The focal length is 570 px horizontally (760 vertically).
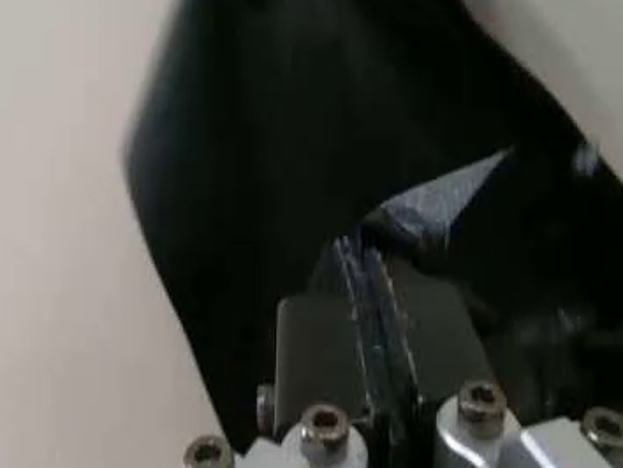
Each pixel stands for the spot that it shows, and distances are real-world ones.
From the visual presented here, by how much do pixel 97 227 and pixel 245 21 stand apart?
0.227 m

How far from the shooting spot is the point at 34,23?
0.512m

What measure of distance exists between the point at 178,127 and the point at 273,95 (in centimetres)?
7.6

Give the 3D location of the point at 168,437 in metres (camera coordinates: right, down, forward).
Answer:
(-0.133, 0.140, 0.512)

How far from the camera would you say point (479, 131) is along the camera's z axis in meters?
0.322

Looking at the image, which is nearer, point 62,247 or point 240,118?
point 240,118

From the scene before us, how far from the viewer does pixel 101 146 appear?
0.501 meters

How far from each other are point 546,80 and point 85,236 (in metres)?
0.398

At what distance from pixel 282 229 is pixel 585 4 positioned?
0.694 feet

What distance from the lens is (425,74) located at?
32.9cm

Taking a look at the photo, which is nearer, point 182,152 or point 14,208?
point 182,152

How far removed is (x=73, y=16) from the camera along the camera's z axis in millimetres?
495

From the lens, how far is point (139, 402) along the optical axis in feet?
1.709

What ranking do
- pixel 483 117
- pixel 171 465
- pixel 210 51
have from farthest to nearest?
pixel 171 465
pixel 210 51
pixel 483 117

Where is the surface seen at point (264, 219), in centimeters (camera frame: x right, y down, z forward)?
(-3.3, -0.8, 38.8)

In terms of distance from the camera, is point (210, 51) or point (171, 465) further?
point (171, 465)

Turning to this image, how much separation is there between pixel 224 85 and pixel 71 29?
0.197 m

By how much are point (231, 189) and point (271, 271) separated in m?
0.051

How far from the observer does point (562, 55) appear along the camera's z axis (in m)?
0.353

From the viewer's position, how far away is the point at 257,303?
402mm

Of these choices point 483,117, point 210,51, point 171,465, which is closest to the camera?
point 483,117

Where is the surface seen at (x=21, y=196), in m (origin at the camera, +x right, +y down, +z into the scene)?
(-0.284, -0.028, 0.545)

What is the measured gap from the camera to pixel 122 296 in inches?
20.19
